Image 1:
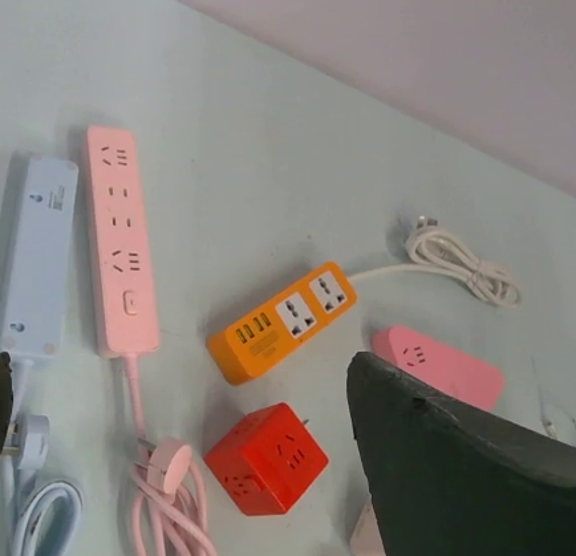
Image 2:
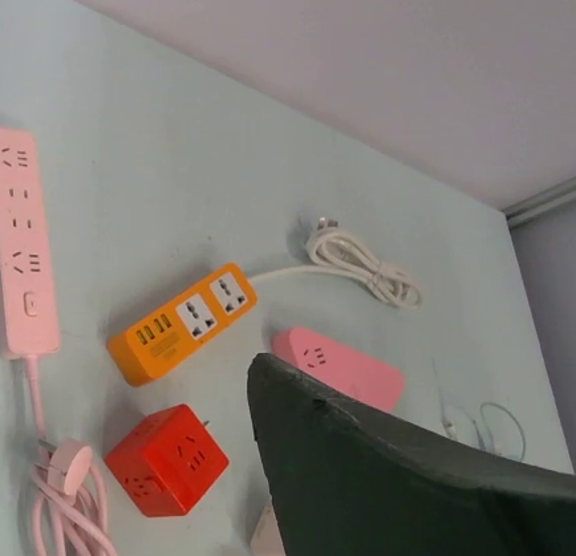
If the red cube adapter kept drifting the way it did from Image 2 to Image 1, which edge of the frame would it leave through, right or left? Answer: right
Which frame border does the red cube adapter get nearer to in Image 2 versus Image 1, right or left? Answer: left
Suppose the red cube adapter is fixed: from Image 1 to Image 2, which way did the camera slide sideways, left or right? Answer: right
